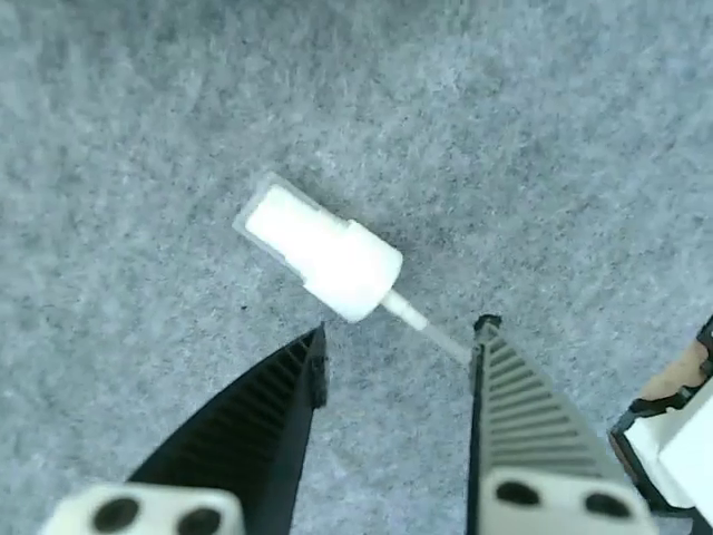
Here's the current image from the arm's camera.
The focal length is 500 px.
> Given the spot at [119, 492] and the spot at [308, 173], return the one closer to the camera.
spot at [119, 492]
> Given the spot at [162, 322] and the spot at [330, 119], return the one closer to the camera.
spot at [330, 119]
> For this image, determine the depth of the spot at [374, 440]. Measure in centimetres. Roughly is fine. Leave out the unit.
19
> How far away does the spot at [586, 397] sit from the point where this was shot? Measure in centimetres. Roughly is fine. Leave out the unit.
20
> Say how far the spot at [673, 284] is from the spot at [162, 322]. Measure in centimetres. Roughly is fine. Leave out the unit.
17
> So how far away from us is the spot at [673, 284] in this picture? Measure in centimetres. Roughly is fine. Leave out the unit.
18
> Checking: how far is the spot at [374, 440] from the spot at [586, 397]? Measure in centimetres. Roughly is fine. Leave out the unit.
9
